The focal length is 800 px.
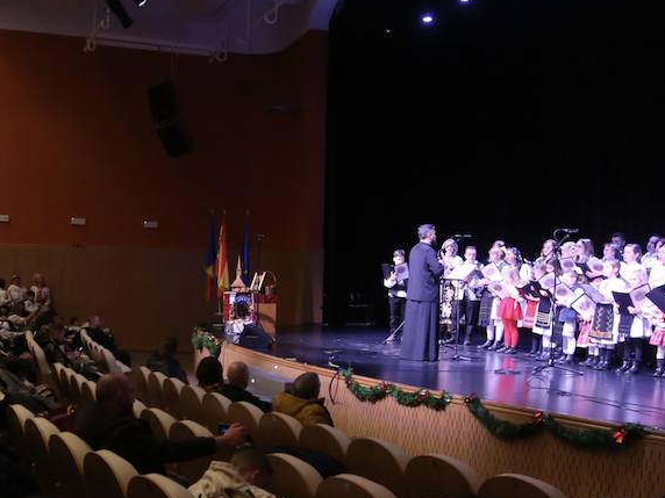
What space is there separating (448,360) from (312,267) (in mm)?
6361

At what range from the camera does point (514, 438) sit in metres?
5.40

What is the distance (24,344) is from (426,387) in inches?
176

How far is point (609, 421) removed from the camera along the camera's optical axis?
5151mm

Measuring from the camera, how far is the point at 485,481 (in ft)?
11.4

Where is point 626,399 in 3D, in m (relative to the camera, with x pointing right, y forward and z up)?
(2.18, 6.54, -1.18)

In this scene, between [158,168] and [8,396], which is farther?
[158,168]

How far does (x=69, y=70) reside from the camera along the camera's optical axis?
578 inches

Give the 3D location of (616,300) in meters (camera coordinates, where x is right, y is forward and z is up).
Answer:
(2.85, 8.98, -0.58)

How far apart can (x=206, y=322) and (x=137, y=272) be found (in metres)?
1.70

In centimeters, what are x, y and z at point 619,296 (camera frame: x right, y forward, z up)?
(286, 896, -54)

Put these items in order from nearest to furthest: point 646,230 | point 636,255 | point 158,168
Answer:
point 636,255 → point 646,230 → point 158,168

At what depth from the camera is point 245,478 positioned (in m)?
2.87

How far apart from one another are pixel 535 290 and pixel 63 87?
937 cm

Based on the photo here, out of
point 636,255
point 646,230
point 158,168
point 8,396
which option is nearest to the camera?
point 8,396

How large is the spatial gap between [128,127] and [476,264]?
7.35 m

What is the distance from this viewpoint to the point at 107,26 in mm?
14744

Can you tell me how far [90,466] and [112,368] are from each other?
4.16m

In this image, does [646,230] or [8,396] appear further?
[646,230]

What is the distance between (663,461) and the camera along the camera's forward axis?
4779mm

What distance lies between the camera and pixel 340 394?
7.08 meters

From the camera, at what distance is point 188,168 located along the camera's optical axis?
616 inches

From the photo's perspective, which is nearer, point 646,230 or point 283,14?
point 646,230
